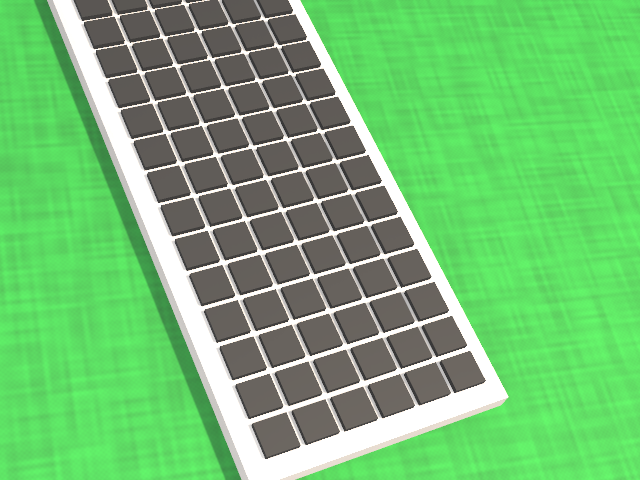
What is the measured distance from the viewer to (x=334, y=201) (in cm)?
54.8

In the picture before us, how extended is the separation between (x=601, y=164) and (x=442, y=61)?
0.106 m

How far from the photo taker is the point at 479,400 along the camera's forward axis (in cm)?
51.3

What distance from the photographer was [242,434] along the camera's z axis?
18.85 inches

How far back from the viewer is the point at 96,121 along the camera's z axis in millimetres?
557

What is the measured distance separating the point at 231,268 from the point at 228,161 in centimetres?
6.0

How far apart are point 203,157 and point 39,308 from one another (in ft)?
0.356

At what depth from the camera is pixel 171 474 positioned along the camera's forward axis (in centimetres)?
47.7

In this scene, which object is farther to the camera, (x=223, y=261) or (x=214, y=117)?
(x=214, y=117)

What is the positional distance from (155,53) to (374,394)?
0.681ft

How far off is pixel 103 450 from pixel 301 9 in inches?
10.51

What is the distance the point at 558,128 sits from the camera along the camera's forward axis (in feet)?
2.066

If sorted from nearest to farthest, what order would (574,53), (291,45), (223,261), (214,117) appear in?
(223,261)
(214,117)
(291,45)
(574,53)

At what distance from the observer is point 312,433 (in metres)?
0.483

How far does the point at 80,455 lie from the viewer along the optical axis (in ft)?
1.550

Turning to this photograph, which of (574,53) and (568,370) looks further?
(574,53)

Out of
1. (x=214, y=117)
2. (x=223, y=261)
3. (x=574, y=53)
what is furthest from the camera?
(x=574, y=53)

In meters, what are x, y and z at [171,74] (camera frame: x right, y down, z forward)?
(-0.075, -0.083, 0.565)

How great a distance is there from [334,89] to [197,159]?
8.7 cm

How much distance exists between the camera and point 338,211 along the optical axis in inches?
21.47

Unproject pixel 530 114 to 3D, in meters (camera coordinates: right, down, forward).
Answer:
(0.118, -0.070, 0.630)

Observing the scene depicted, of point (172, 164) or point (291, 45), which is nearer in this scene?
point (172, 164)

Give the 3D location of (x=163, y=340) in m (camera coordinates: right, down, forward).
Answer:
(-0.071, 0.045, 0.508)
